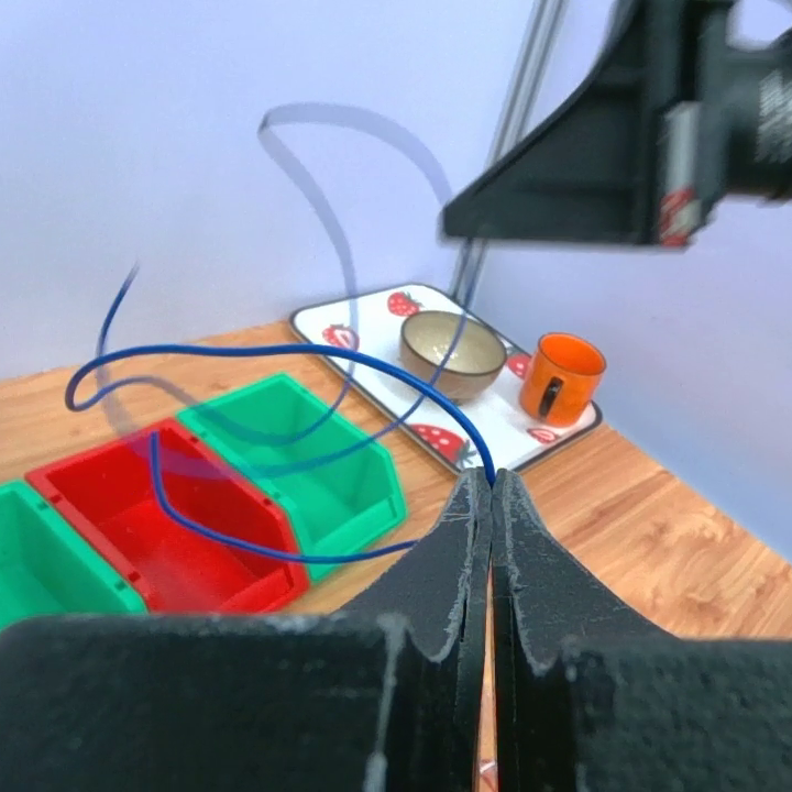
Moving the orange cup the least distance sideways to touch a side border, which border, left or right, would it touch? right
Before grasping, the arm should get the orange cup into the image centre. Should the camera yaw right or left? right
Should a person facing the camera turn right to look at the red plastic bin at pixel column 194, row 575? yes
